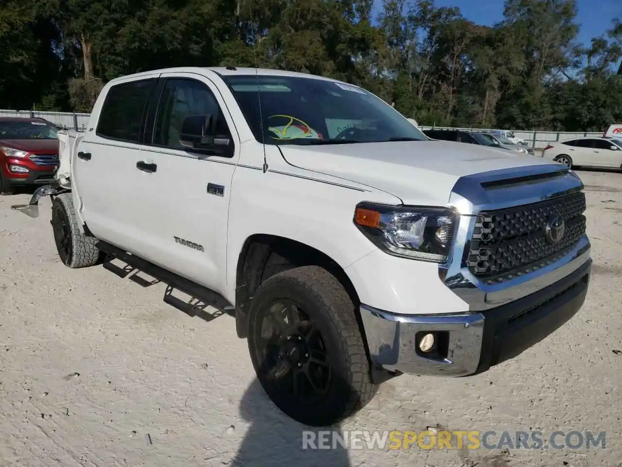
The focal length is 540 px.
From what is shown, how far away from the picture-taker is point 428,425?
121 inches

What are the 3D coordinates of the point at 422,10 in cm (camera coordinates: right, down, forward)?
(1231, -2454, 5906)

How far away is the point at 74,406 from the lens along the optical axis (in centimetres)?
323

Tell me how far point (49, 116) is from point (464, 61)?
4667cm

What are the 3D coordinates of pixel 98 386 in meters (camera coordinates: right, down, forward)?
(-1.37, 0.99, 3.45)

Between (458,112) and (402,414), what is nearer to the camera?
(402,414)

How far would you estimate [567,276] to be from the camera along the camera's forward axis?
10.1 ft

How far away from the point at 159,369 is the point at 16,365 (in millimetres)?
993

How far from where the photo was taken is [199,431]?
3006mm

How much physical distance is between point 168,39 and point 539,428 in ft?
129

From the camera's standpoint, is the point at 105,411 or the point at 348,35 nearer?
the point at 105,411

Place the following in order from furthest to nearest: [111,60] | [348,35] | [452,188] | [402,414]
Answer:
[348,35]
[111,60]
[402,414]
[452,188]

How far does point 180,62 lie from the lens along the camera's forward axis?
134ft

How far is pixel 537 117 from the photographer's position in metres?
52.3

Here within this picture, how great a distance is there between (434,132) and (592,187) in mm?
6802

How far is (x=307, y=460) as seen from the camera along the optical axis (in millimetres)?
2781

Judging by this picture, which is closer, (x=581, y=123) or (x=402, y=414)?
(x=402, y=414)

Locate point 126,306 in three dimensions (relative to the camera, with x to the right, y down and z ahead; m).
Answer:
(-1.66, 0.65, 4.81)

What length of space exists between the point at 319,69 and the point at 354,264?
4425 cm

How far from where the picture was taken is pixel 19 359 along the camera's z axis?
3.79 metres

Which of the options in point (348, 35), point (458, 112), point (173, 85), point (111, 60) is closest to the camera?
point (173, 85)

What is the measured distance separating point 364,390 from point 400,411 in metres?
0.61

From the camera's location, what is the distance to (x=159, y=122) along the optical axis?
13.4ft
